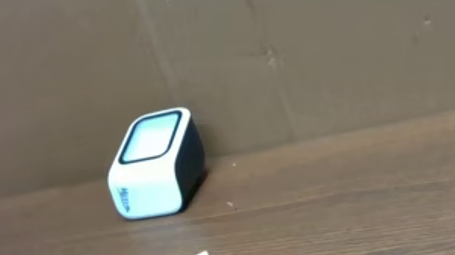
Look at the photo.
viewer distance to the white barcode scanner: 0.56 meters
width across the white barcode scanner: 0.12 meters
